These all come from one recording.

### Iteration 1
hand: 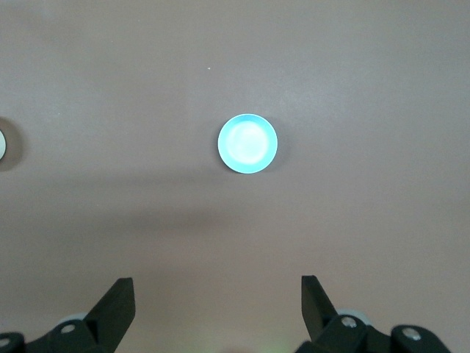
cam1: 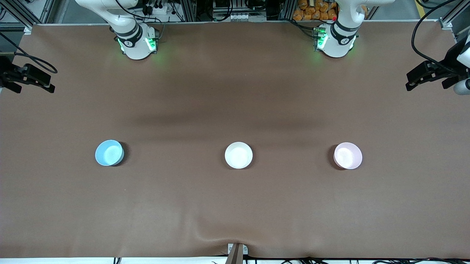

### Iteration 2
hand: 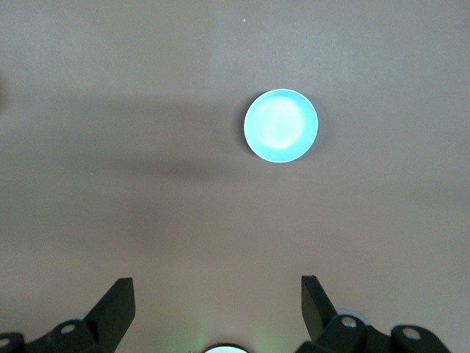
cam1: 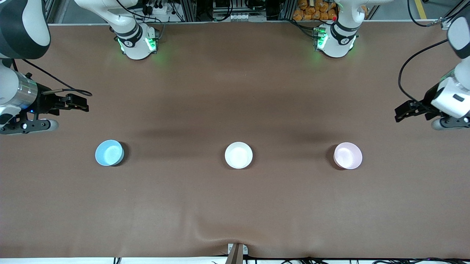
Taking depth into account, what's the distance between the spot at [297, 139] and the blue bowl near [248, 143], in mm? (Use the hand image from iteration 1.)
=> About 106 millimeters
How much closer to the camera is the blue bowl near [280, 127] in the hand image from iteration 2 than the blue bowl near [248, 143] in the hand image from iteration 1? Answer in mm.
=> 112 millimeters
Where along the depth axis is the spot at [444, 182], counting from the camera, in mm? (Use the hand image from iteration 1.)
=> About 616 millimeters
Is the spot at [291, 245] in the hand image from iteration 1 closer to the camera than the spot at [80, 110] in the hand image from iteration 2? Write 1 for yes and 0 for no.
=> 0
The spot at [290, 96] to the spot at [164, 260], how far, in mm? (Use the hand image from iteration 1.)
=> About 463 millimeters
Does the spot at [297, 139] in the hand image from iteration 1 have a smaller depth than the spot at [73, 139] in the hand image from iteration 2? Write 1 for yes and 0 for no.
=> 0
